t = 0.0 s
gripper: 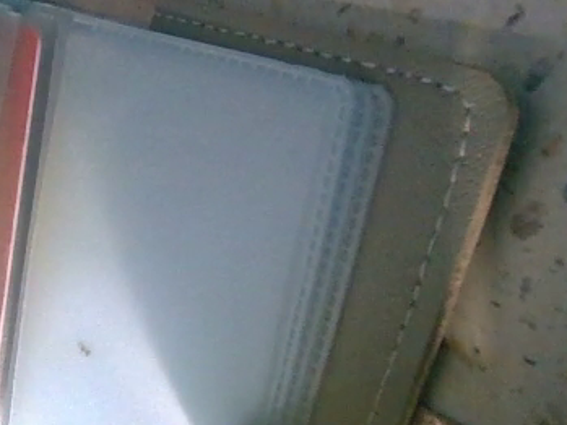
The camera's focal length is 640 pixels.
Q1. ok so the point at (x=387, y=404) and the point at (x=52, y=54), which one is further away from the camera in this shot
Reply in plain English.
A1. Seen from the camera, of the point at (x=387, y=404) and the point at (x=52, y=54) the further one is the point at (x=52, y=54).

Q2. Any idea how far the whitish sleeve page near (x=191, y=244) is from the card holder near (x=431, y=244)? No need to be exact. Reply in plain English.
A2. The distance separating the whitish sleeve page near (x=191, y=244) and the card holder near (x=431, y=244) is roughly 4 cm.

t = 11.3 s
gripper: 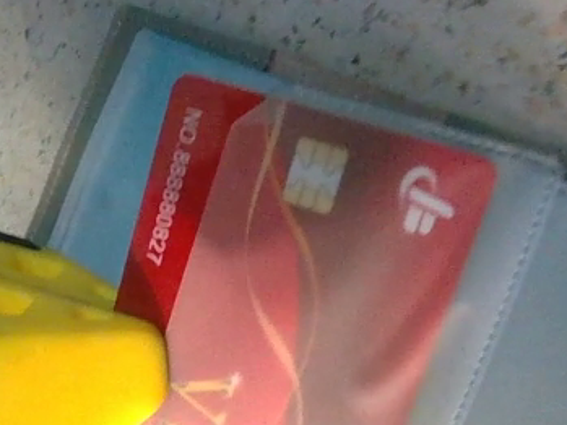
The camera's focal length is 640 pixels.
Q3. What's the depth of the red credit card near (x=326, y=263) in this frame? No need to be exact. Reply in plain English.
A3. The red credit card near (x=326, y=263) lies at roughly 10 cm from the camera.

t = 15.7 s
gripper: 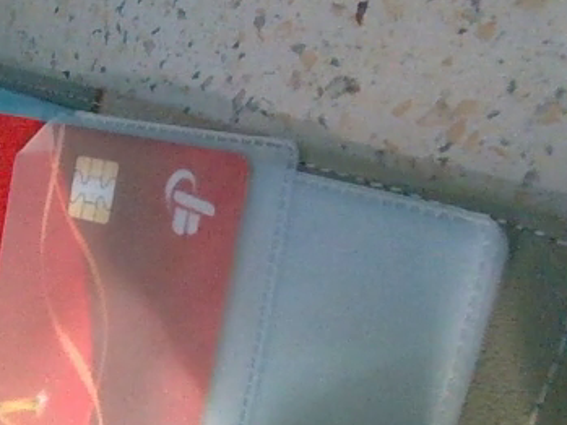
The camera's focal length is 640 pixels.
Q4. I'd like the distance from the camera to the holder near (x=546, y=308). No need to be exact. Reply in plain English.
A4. The z-distance from the camera to the holder near (x=546, y=308) is 8 cm.

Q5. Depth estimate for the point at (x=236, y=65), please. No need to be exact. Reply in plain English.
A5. The depth at the point at (x=236, y=65) is 12 cm.

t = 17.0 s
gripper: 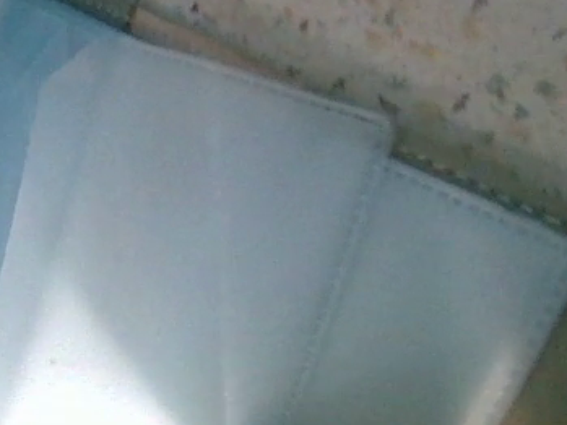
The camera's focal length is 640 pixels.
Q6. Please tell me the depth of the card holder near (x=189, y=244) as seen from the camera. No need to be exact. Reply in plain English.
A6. By my estimate, the card holder near (x=189, y=244) is 10 cm from the camera.

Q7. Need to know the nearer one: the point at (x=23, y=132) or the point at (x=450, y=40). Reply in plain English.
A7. For the point at (x=23, y=132) versus the point at (x=450, y=40), closer to the camera is the point at (x=450, y=40).

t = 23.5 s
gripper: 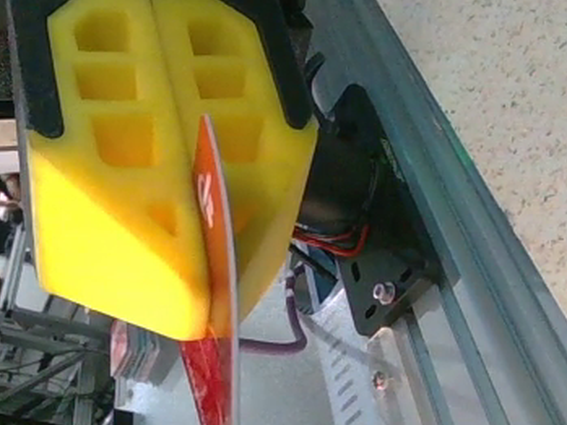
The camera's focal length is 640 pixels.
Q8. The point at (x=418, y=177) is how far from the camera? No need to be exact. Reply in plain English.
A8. The point at (x=418, y=177) has a depth from the camera of 41 cm.

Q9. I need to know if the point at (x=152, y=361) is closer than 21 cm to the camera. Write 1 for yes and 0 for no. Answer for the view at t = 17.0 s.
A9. 1

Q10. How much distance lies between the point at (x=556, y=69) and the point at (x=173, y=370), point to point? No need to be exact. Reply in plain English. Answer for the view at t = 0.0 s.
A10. The vector from the point at (x=556, y=69) to the point at (x=173, y=370) has a length of 7 cm.

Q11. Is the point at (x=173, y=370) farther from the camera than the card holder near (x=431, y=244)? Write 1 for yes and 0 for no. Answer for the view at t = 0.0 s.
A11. 1

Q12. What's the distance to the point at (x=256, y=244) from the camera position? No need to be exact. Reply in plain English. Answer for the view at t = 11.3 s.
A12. The point at (x=256, y=244) appears at a camera distance of 11 cm.

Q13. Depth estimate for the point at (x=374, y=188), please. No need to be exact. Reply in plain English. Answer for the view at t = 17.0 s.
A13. The distance between the camera and the point at (x=374, y=188) comes out to 9 cm.

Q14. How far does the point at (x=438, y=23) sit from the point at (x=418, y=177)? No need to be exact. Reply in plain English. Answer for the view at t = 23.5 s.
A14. The Euclidean distance from the point at (x=418, y=177) to the point at (x=438, y=23) measures 11 cm.

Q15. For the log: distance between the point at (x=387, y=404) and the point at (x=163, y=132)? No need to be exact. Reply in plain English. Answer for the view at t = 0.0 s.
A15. In the real scene, the point at (x=387, y=404) and the point at (x=163, y=132) are separated by 5 cm, point to point.

